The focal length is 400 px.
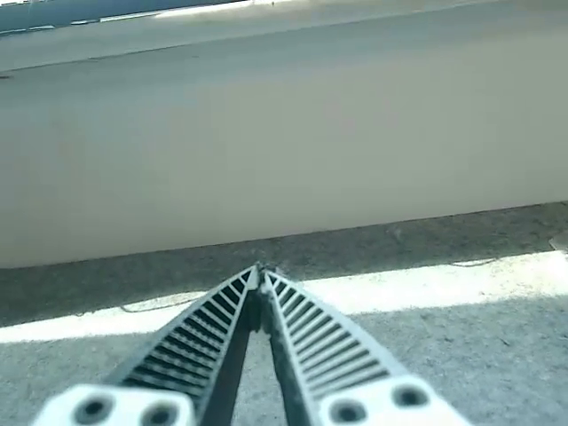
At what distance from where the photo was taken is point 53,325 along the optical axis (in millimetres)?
416

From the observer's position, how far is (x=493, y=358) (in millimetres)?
305

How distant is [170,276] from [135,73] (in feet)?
0.75

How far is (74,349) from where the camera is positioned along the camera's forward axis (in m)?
0.38

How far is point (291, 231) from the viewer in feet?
1.70

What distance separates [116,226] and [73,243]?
0.213ft

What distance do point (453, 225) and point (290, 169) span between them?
20.9 cm

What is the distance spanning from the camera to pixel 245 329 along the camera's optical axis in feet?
0.37

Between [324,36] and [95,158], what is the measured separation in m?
0.29

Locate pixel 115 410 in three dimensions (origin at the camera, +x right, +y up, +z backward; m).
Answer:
(-0.029, -0.034, -0.069)

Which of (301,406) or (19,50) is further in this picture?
(19,50)

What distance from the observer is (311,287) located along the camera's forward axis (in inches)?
16.29

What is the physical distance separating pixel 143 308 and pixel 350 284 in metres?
0.22

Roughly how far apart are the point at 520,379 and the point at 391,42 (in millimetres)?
330

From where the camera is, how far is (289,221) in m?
0.51

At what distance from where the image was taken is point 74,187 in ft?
1.60

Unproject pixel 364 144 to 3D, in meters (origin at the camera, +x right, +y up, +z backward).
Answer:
(0.093, 0.080, -0.468)

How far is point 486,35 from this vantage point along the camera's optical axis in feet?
1.37

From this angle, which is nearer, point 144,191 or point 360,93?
point 360,93

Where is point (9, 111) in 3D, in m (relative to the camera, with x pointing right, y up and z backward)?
(-0.306, 0.113, -0.445)

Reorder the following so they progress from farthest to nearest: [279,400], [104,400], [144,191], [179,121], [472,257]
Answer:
1. [144,191]
2. [179,121]
3. [472,257]
4. [279,400]
5. [104,400]

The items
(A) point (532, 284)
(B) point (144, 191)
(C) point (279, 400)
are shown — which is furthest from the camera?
(B) point (144, 191)

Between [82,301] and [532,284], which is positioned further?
[82,301]
